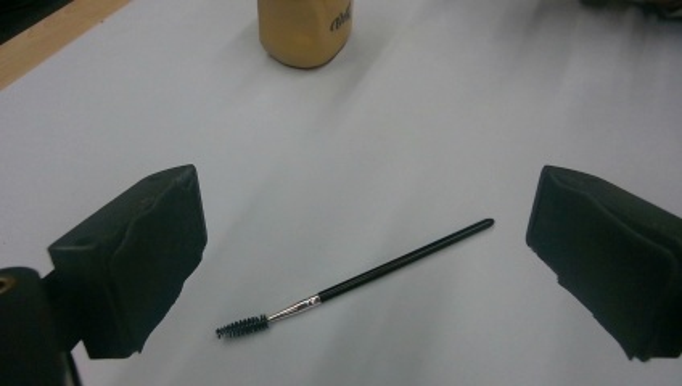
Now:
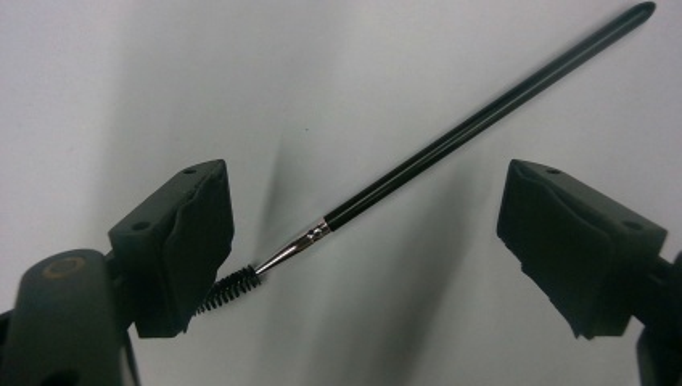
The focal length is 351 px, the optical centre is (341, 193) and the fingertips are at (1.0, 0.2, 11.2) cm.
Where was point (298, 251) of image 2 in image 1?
[297, 311]
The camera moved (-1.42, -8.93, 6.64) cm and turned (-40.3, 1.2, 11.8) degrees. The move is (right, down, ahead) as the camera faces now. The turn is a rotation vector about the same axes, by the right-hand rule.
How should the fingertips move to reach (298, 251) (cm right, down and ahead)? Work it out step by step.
In image 1: (297, 311)
Lens distortion: small
Without the rotation = (297, 311) rotated by (40.3, -1.2, -11.8) degrees = (287, 63)
Disparity in y = 63 - 251 = -188 px
Pixels from centre = 63 - 193 = -130 px
Depth = (focal length × move down - pixels from centre × move ahead) / disparity = (351 × (-8.93) - (-130) × 6.64) / (-188) = (-3134.43 - (-863.2)) / (-188) = -2271.23 / (-188) = 12.1 cm
Right of the camera = (x - centre x) × depth / focal length = (298 - 341) × 12.1 / 351 = -1.5 cm
Down from the camera = (y - centre y) × depth / focal length = (251 - 193) × 12.1 / 351 = 2.0 cm
Offset = (right, down, depth) - fingertips = (-1.5, 2.0, 12.1) - (1.0, 0.2, 11.2) = (-2.5, 1.8, 0.9) cm
Would the fingertips close on that exact spot? no
